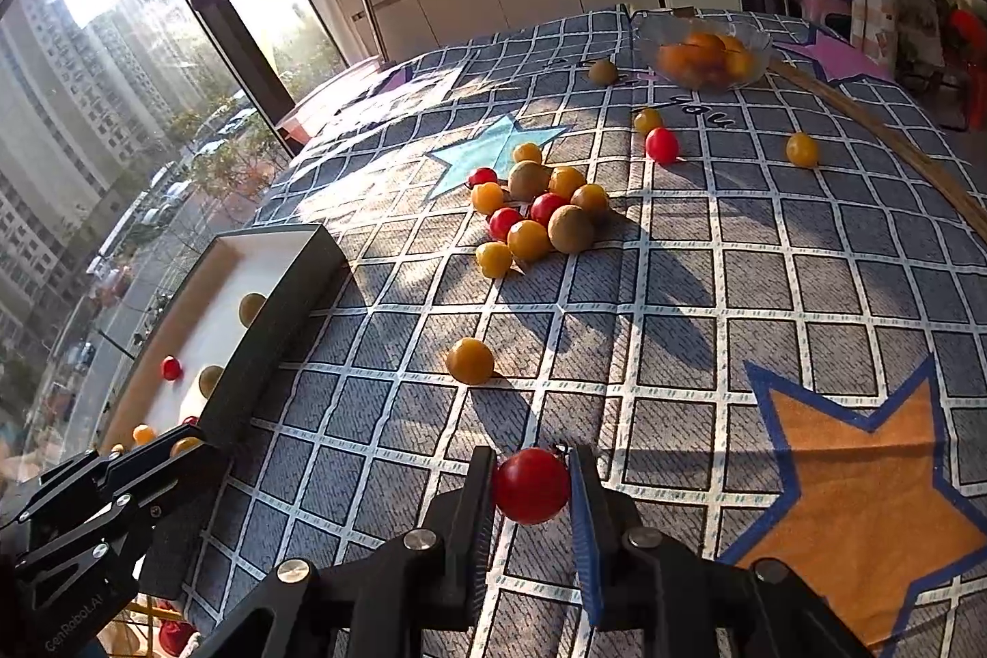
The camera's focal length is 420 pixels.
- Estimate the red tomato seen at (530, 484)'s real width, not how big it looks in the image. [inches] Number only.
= 0.9
